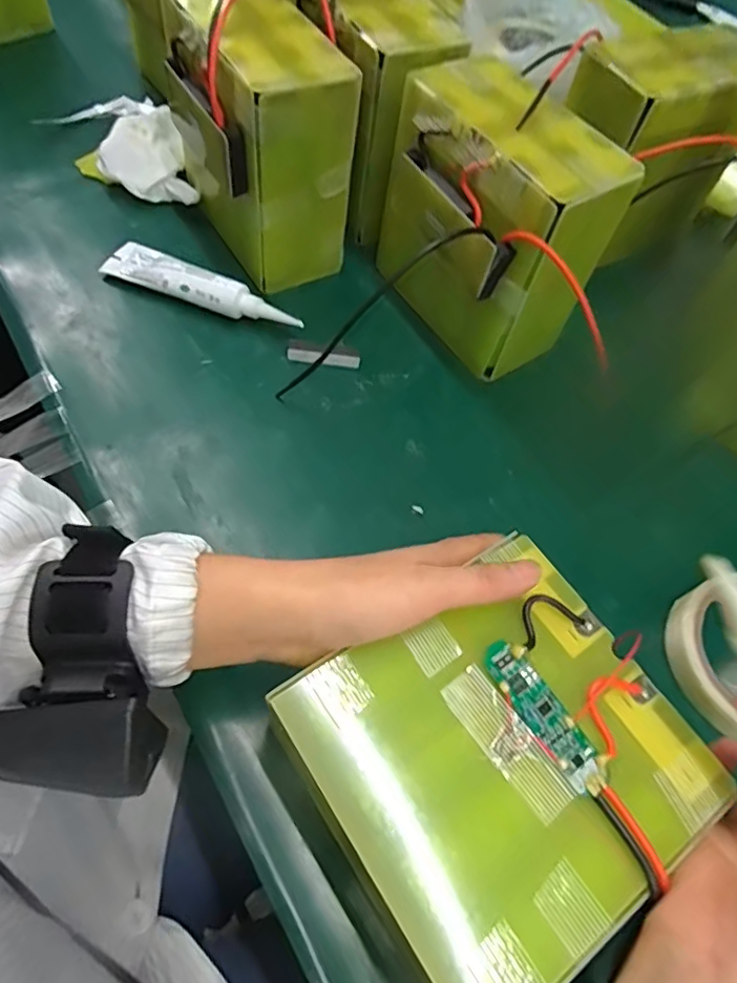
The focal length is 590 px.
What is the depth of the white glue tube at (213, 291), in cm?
42.9
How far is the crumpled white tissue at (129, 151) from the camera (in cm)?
47.7
